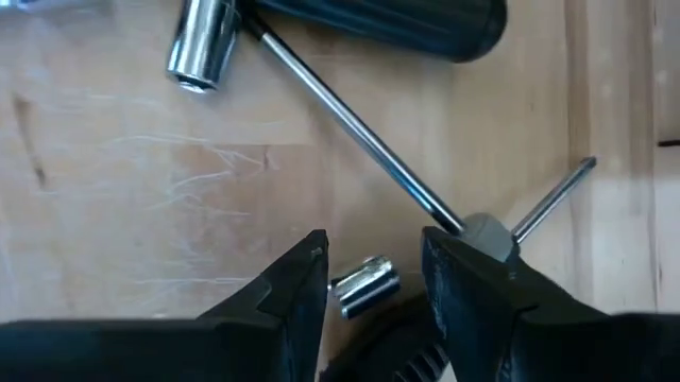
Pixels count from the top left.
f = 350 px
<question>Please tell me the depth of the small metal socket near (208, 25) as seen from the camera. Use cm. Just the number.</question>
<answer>9.4</answer>
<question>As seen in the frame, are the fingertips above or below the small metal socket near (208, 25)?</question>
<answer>Below</answer>
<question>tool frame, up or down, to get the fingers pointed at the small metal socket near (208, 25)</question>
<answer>up</answer>
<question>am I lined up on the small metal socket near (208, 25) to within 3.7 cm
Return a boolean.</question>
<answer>False</answer>
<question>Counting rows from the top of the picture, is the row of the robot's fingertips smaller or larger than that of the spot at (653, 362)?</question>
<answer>Smaller</answer>
